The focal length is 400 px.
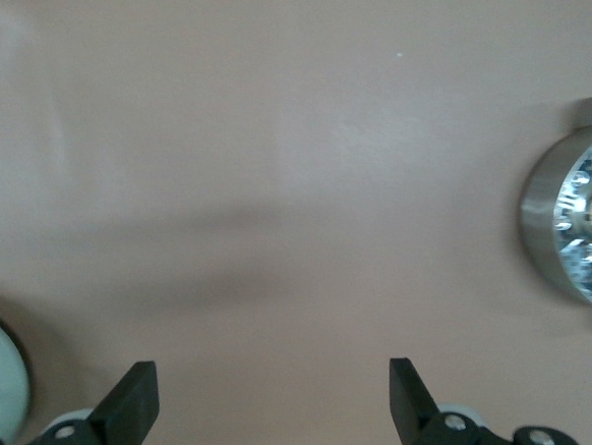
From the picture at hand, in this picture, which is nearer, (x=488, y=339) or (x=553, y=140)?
(x=553, y=140)

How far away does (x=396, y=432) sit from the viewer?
55.1cm

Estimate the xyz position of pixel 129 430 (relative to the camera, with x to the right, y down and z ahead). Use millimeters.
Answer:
(-53, 66, 125)

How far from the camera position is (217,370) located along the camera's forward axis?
55.0 centimetres

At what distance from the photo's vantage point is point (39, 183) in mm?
526

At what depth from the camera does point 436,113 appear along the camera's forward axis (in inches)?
19.66

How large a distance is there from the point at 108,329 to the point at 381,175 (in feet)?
1.408

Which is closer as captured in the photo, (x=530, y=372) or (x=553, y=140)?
(x=553, y=140)

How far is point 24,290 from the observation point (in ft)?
1.789

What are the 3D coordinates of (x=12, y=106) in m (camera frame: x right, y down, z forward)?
(-0.371, -0.152, 0.515)

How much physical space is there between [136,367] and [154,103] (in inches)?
17.26

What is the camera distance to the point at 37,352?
555 millimetres

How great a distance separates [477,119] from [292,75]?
0.799 feet

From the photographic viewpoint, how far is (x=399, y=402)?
0.440 feet

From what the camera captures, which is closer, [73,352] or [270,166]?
[270,166]

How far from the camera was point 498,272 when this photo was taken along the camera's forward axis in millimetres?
521

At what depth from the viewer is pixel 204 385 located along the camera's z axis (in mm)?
553

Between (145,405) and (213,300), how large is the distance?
40.6 centimetres

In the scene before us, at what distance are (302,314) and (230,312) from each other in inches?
3.88

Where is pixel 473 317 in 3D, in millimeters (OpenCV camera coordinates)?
(241, 129, 530)

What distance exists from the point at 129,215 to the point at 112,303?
127mm
